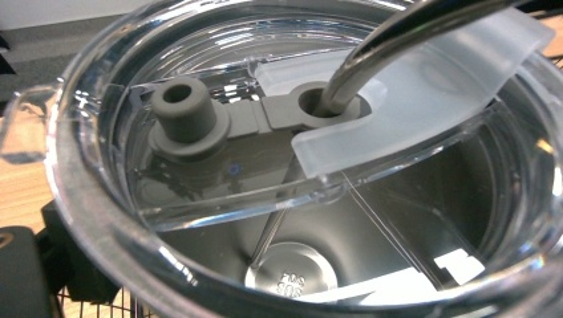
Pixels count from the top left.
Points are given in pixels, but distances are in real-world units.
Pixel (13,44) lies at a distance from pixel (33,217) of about 5.4 ft.
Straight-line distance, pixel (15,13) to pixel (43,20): 0.3 ft.
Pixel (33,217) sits 0.7 ft from the camera.
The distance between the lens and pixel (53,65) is 4.1 ft.
